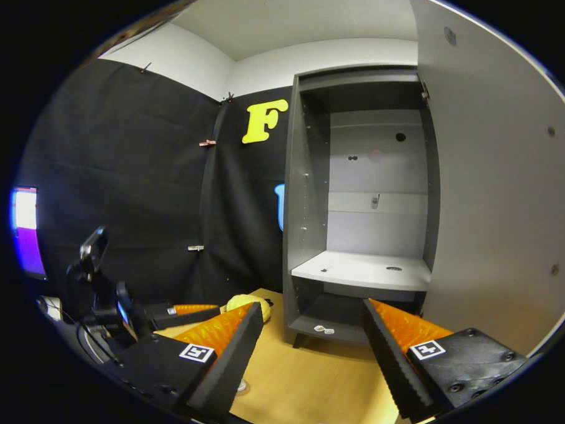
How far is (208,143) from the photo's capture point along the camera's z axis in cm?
110.9

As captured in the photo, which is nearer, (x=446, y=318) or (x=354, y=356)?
(x=446, y=318)

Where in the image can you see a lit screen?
(25,231)

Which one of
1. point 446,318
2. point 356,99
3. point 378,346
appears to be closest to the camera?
point 378,346

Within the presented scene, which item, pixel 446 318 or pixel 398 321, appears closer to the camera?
pixel 398 321

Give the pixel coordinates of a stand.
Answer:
[97, 259]

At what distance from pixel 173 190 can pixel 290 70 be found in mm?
1127

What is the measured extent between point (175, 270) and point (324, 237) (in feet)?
2.865

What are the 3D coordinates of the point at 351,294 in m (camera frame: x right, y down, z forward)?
(0.246, 0.349, 0.655)

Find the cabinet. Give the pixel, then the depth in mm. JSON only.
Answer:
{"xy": [365, 271], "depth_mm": 440}

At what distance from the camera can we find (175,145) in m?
0.959

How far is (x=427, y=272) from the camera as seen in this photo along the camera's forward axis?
1.248 feet

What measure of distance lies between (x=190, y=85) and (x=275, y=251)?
4.407 ft

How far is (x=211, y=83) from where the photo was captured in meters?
1.140

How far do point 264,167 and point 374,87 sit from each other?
0.694m

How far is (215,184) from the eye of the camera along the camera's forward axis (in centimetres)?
113.5

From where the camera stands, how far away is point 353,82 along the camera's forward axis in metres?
0.395

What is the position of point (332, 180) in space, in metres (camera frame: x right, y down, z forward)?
(0.173, -0.127, 0.679)

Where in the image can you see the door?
[502,203]

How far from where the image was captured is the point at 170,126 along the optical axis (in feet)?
2.990

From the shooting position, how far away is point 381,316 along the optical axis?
0.102 meters
